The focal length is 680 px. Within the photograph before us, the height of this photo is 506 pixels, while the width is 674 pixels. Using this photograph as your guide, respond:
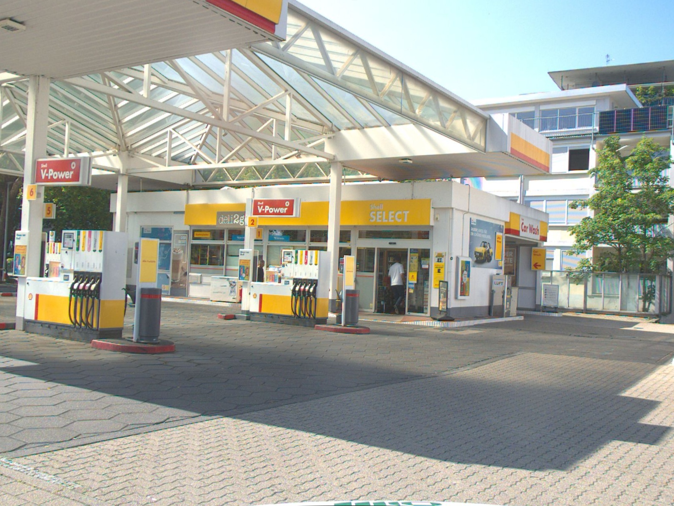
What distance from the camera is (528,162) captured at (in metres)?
21.5

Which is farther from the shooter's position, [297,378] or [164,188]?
[164,188]

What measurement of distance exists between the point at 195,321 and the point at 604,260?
89.4ft

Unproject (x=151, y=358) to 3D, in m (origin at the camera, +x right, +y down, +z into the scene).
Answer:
(-2.91, 1.58, 10.75)

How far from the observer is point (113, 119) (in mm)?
26257

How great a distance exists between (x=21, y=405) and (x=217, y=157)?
2017cm

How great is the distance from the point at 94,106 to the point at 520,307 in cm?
1952

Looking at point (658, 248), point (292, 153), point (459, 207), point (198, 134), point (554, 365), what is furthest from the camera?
point (658, 248)

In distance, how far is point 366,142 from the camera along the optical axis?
22267 millimetres

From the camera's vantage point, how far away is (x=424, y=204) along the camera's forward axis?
21897mm

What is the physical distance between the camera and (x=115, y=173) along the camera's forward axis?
2911cm

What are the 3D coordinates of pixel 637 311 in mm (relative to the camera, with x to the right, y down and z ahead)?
(14569, 2705, 32708)

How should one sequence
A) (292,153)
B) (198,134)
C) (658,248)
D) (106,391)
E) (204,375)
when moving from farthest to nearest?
(658,248)
(198,134)
(292,153)
(204,375)
(106,391)

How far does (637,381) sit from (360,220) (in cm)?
1360

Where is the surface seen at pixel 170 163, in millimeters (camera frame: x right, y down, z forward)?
(-6755, -3455, 27826)

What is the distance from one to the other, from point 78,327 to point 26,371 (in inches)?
149

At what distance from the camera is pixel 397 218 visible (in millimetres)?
22467

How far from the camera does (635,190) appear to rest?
35643 millimetres

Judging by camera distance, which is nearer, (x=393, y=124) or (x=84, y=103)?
(x=393, y=124)

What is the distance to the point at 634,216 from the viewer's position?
30647mm

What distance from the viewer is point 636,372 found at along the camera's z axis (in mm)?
11633

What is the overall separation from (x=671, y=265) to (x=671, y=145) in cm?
591

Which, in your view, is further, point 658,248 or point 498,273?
point 658,248
